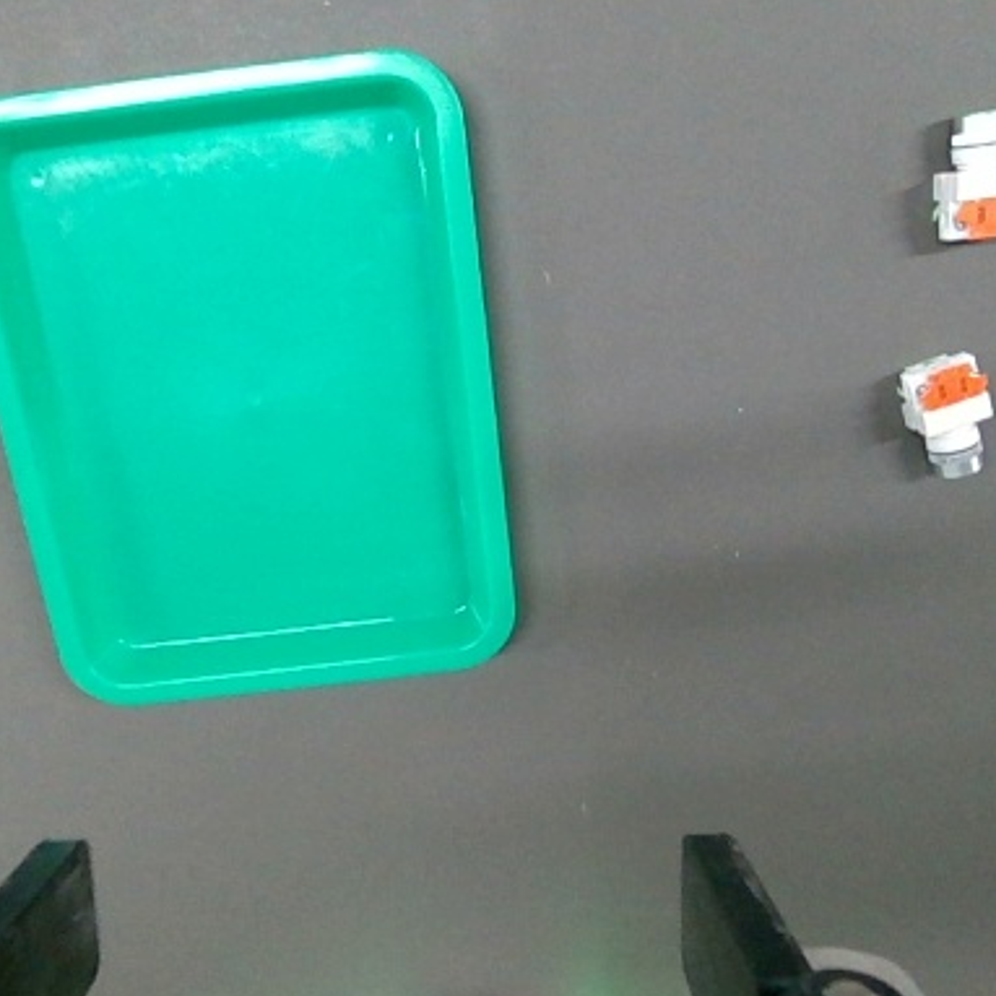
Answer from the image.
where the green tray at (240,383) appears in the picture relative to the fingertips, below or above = Above.
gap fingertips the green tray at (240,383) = 43 cm.
